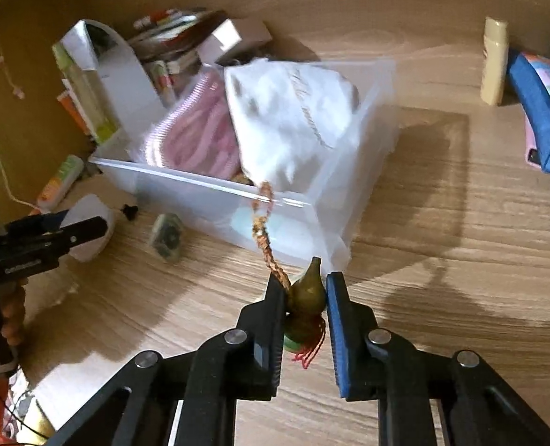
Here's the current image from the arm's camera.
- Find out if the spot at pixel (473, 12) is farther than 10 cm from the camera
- Yes.
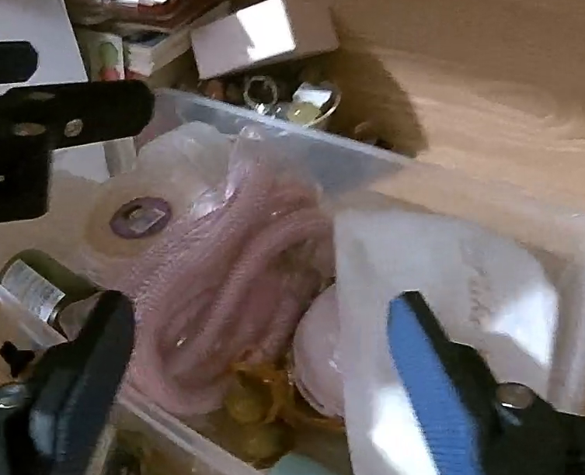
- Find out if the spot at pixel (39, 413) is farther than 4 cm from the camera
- Yes.
